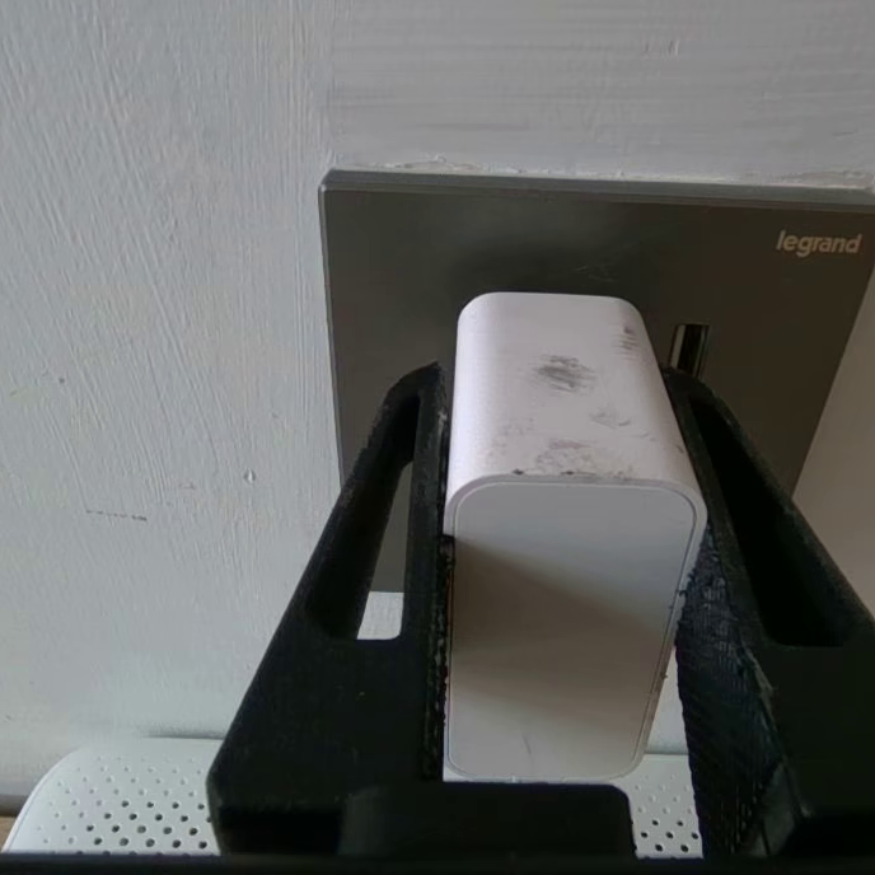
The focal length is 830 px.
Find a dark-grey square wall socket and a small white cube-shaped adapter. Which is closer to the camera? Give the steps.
Dark-grey square wall socket: at (739, 262), depth ≈ 12.3 cm
Small white cube-shaped adapter: at (575, 516), depth ≈ 9.3 cm
Compare the depths: 9.3 < 12.3
Answer: small white cube-shaped adapter
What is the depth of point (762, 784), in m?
0.073
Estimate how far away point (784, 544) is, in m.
0.093
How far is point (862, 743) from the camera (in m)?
0.070
